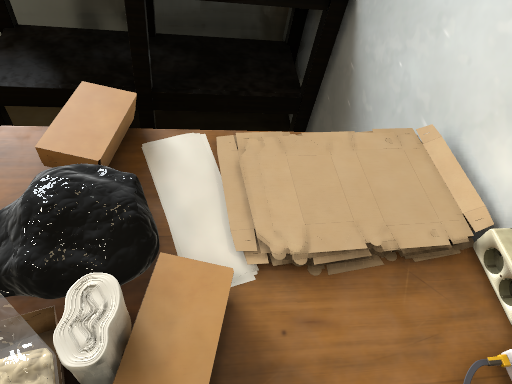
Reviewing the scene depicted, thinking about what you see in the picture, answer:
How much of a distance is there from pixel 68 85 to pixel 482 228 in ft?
4.25

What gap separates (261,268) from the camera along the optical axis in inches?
21.90

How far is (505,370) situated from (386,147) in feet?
1.25

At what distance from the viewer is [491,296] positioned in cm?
58.1

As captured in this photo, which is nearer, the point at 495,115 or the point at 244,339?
the point at 244,339

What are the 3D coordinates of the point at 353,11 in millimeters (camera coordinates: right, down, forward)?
(289, -535, 1169)

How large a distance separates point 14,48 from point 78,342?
1.42 metres

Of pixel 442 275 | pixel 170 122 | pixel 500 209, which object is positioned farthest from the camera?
pixel 170 122

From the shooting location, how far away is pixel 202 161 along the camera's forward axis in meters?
0.66

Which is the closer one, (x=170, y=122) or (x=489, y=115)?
(x=489, y=115)

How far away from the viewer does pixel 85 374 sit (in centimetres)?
37.9

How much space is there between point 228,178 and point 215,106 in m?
0.89

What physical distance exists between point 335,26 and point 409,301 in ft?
3.18

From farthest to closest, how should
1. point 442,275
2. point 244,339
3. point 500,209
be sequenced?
1. point 500,209
2. point 442,275
3. point 244,339

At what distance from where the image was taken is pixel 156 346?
428 mm

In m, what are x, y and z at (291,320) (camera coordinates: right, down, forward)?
(0.047, 0.169, 0.517)

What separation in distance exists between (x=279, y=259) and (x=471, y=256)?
1.031ft

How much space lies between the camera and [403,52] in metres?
0.91

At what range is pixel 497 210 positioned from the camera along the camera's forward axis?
2.090ft

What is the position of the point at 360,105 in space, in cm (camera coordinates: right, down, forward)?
(29.9, -24.7, 112.7)

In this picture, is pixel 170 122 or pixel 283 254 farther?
pixel 170 122

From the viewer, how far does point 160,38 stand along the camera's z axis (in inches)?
62.35

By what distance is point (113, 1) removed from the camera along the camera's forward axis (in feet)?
5.77
